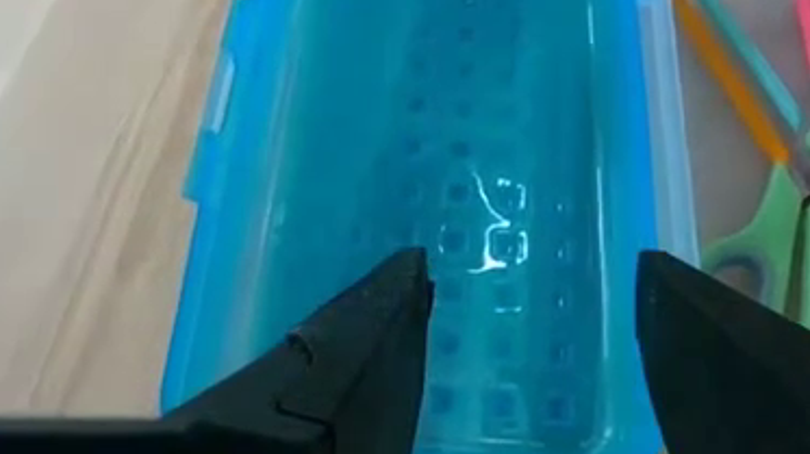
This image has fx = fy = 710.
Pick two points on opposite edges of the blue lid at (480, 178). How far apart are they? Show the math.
Physical size ≈ 14.5 cm
Opposite edges: (196, 152), (653, 194)
Apparent size = sqrt((653 - 196)^2 + (194 - 152)^2) = 459 px
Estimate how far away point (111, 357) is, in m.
0.220
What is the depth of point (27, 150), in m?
0.247
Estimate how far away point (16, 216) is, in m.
0.237
